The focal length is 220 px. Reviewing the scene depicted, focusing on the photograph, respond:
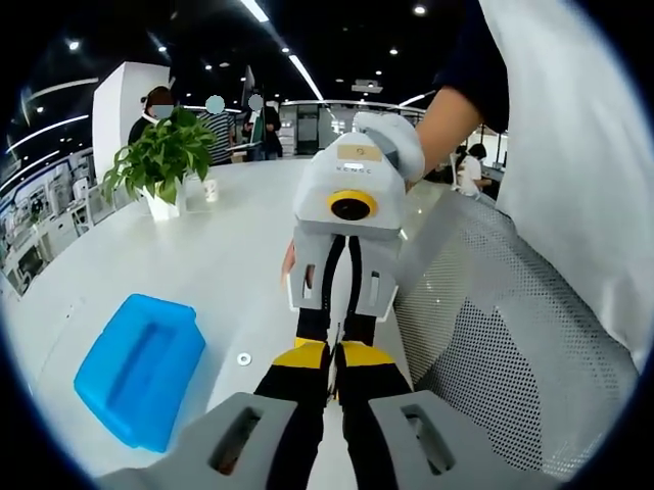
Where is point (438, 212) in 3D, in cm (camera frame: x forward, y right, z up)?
(26.5, 14.6, 4.5)

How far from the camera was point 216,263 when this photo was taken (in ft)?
1.13

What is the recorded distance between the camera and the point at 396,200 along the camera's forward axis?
12.0 cm

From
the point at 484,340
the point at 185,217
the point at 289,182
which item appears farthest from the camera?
the point at 289,182

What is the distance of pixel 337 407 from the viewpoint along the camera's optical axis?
6.02 inches

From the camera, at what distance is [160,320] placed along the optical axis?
195 millimetres

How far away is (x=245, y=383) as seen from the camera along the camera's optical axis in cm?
16.8

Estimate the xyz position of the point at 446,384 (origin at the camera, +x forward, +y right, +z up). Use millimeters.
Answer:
(163, 117, -141)

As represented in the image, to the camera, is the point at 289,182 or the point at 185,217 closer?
the point at 185,217

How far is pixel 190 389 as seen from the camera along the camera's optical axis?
147mm

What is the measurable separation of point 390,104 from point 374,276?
650.0 cm

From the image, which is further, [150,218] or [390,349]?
[150,218]

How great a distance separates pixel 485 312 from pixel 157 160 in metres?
0.66

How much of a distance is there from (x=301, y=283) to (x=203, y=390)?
0.16m

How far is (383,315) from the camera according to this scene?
143 millimetres

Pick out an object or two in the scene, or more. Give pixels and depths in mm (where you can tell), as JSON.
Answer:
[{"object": "grey mesh chair", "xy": [512, 338]}, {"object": "potted plant", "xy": [164, 153], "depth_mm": 373}, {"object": "blue container", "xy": [137, 366]}]

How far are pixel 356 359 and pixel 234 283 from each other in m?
0.27

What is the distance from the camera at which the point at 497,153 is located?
3.48 metres
